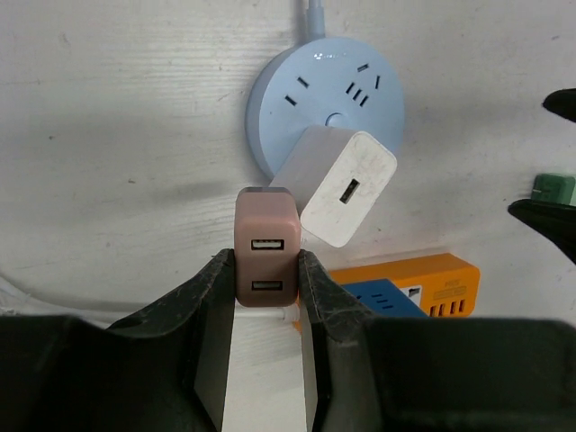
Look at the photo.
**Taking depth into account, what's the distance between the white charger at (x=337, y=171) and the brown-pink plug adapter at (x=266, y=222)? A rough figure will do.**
~5 centimeters.

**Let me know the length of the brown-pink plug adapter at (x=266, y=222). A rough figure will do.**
~5 centimeters.

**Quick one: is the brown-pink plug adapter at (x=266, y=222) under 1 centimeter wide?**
No.

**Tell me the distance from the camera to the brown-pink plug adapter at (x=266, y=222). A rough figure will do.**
~13 centimeters.

